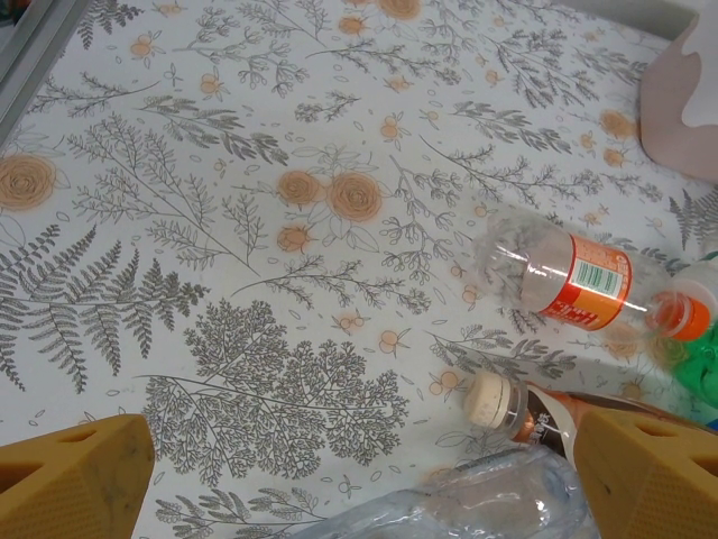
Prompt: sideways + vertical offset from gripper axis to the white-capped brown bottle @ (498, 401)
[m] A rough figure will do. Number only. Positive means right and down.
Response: [0.08, 0.11]

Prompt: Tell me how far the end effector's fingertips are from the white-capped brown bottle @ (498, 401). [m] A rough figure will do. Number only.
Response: 0.19

